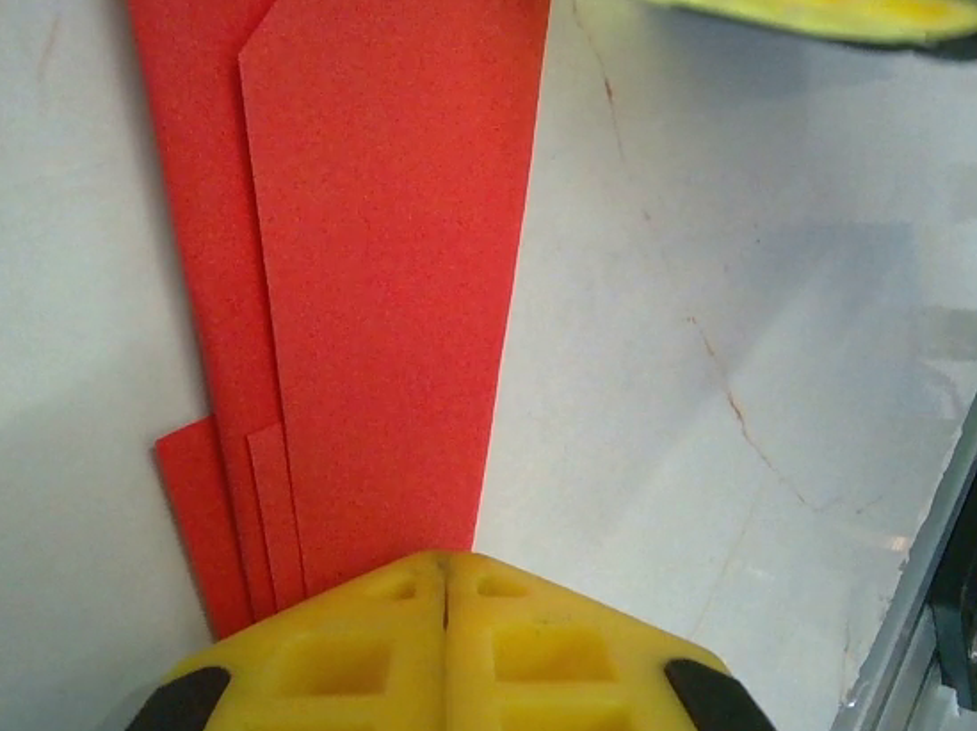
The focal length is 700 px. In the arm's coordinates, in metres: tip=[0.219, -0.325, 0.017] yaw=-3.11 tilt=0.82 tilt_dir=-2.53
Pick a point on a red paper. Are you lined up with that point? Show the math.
Red paper: at (392, 64)
Going straight down, the gripper lands at: (429, 582)
Gap right in the picture ≈ -0.009 m
Gap up in the picture ≈ 0.067 m
Picture right, in the arm's axes = (cos(yaw), sin(yaw)) = (cos(-3.11), sin(-3.11)) = (-1.000, -0.032)
Picture up, in the arm's axes = (-sin(yaw), cos(yaw)) = (0.032, -1.000)
Move = gap right × picture right + gap up × picture up = -0.009 × (-1.000, -0.032) + 0.067 × (0.032, -1.000) = (0.011, -0.067) m
Goal = tip + move = (0.219, -0.325) + (0.011, -0.067) = (0.230, -0.392) m
Length of the move = √(0.011² + (-0.067)²) = 0.068 m
Lined up (within 0.02 m)? 0.068 ≥ 0.02, so no
